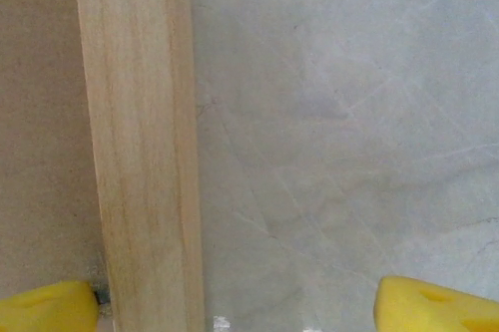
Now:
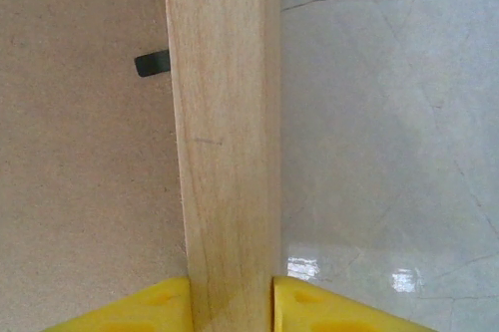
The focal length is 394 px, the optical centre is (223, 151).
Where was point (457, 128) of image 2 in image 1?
out of view
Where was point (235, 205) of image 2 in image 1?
out of view
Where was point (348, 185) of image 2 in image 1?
out of view
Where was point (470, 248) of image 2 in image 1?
out of view
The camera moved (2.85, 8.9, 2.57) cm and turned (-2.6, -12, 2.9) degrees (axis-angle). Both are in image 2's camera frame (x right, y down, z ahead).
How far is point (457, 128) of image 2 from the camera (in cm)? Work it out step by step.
Same point in image 1: out of view, so can't triangulate
Depth by eye ≈ 8.9 cm
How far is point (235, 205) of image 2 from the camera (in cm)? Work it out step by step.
Same point in image 1: out of view, so can't triangulate
Depth by eye ≈ 8.3 cm
